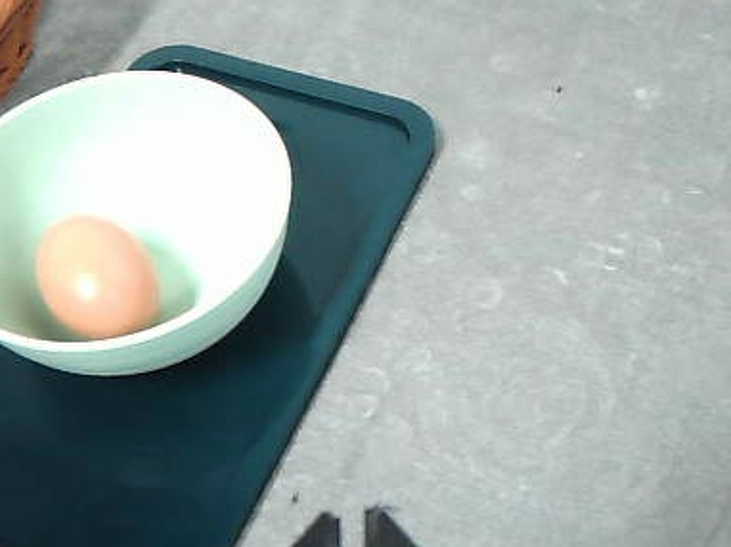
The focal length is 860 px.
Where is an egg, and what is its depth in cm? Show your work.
Pixel: (96, 276)
Edges: (40, 287), (154, 264)
Size in the image = sqrt((154 - 40)^2 + (287 - 264)^2) = 116 px
True size ≈ 4.3 cm
Depth = focal length * true size / size in the image = 860 * 4.3 / 116 = 31.9 cm
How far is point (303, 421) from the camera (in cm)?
33.5
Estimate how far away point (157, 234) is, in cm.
37.0
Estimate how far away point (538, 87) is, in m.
0.42
